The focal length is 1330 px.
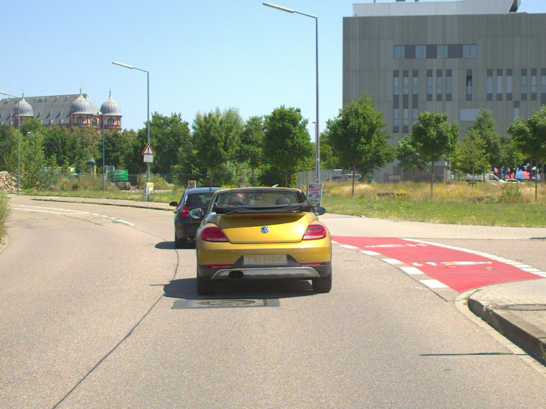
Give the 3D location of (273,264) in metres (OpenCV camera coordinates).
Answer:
(0.00, 0.73, 16.19)

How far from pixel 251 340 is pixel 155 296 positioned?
4997mm

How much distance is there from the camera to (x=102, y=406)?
8830 millimetres

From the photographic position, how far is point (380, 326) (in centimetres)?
1348

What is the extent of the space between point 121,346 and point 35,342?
100 cm

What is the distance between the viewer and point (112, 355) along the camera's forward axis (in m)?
11.4

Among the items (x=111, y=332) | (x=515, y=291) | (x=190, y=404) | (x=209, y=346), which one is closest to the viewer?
(x=190, y=404)

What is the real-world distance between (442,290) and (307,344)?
5527 mm

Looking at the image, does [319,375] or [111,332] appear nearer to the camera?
[319,375]

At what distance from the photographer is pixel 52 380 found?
32.8 feet

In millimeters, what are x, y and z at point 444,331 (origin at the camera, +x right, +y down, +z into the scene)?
(1682, 1238, 12980)

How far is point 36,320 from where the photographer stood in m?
14.5

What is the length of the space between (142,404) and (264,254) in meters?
7.66

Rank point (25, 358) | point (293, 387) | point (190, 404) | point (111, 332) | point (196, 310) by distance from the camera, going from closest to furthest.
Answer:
point (190, 404)
point (293, 387)
point (25, 358)
point (111, 332)
point (196, 310)

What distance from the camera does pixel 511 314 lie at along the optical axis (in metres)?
13.3

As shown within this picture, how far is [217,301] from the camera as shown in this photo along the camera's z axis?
16627 mm

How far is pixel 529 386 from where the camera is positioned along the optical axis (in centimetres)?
963

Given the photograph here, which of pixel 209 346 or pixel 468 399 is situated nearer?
pixel 468 399

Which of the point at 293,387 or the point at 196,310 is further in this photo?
the point at 196,310

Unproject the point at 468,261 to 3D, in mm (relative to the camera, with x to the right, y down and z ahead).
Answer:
(3414, 995, 23083)

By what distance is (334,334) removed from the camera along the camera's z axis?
508 inches

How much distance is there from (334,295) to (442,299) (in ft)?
4.99

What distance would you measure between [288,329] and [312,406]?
14.5ft
